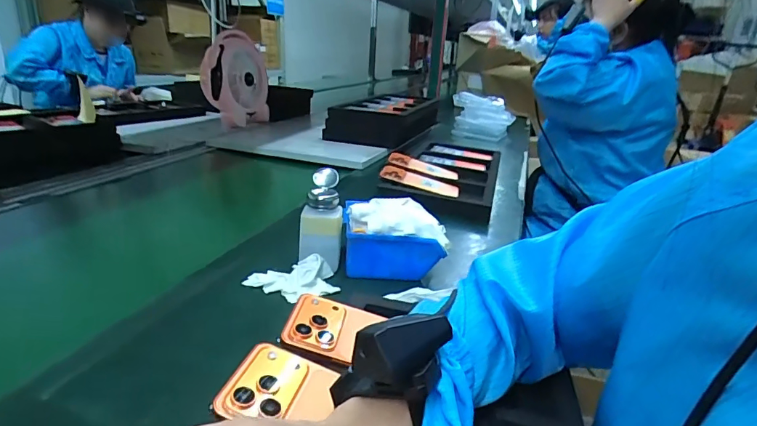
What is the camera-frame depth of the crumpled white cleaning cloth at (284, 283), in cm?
54.6
